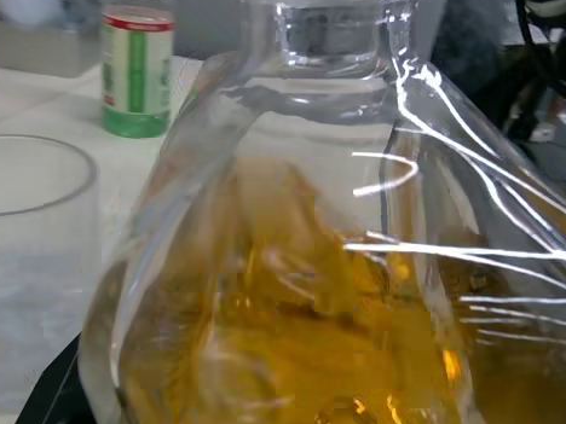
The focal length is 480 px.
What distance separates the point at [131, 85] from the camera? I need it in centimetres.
Its depth is about 41.2 centimetres.
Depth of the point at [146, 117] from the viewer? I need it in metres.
Approximately 0.428 metres.
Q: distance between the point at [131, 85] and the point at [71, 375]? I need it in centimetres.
Looks like 39.0 centimetres.
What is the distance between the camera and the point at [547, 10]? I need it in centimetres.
30.2 centimetres or so.
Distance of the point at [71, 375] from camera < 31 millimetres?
No
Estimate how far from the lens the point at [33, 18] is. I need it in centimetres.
Looks like 50.6 centimetres.
